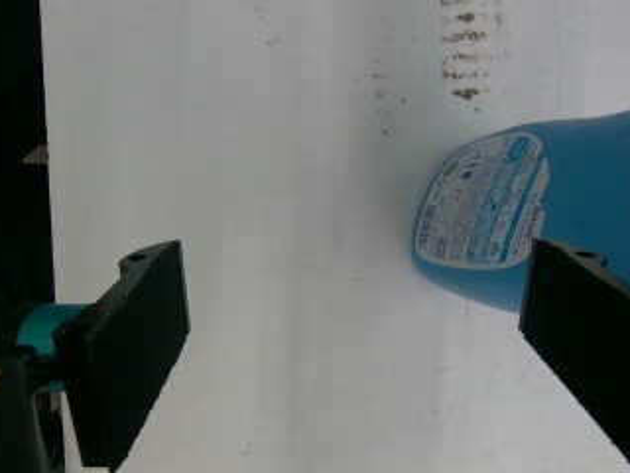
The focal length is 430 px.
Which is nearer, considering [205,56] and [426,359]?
[205,56]

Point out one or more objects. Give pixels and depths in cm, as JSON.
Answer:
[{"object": "bottle", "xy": [581, 215], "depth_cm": 13.8}]

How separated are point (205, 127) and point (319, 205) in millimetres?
78

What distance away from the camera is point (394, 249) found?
25.5 centimetres

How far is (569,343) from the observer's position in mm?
86

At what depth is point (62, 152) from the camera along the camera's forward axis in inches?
8.93

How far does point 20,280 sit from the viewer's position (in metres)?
0.314

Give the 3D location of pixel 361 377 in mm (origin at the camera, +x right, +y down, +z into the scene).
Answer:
(27, 84, 255)

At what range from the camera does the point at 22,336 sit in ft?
0.234

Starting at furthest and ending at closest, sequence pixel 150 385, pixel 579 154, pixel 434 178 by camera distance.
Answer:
pixel 434 178 > pixel 579 154 > pixel 150 385

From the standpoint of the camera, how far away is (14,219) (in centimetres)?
32.1

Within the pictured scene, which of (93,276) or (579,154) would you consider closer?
(579,154)

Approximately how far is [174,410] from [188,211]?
113mm

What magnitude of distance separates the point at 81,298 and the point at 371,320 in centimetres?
16.4

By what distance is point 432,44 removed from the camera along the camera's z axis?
0.827 feet

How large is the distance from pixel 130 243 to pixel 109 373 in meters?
0.180

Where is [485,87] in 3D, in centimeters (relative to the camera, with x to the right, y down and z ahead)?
(10.2, -9.0, 25.8)

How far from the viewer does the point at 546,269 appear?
93mm
